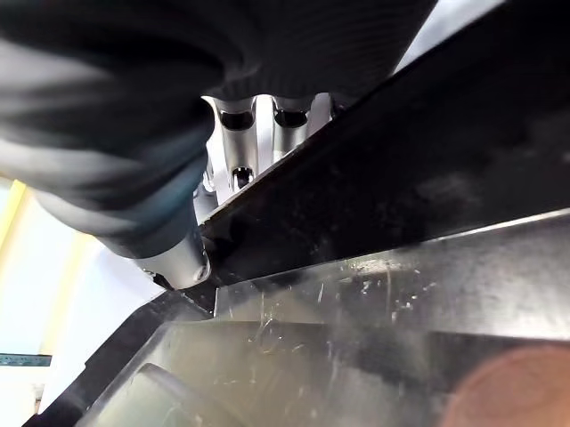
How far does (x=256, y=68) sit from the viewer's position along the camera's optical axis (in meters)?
0.07

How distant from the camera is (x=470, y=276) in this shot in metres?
0.07

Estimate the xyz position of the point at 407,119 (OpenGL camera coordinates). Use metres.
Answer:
(0.033, 0.026, -0.069)

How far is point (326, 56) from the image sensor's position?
0.07m

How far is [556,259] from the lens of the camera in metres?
0.06

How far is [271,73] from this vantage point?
7.1 centimetres

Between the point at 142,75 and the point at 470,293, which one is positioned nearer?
the point at 142,75

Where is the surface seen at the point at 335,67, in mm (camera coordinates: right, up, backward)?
(16, 40, -71)

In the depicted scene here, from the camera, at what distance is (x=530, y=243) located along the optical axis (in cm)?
6.7

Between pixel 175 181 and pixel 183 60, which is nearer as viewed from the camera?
pixel 183 60

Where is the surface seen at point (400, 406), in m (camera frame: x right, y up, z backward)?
(0.032, -0.045, -0.070)

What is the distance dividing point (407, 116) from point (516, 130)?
2.3 centimetres

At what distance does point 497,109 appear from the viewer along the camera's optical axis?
0.06m

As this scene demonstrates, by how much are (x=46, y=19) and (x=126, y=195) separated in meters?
0.03

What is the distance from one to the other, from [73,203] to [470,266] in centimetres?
9.9

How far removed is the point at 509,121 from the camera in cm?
6.1

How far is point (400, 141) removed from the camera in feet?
0.24

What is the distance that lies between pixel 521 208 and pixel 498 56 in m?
0.04

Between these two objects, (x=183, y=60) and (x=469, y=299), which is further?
(x=469, y=299)

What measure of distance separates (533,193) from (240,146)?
0.337 feet
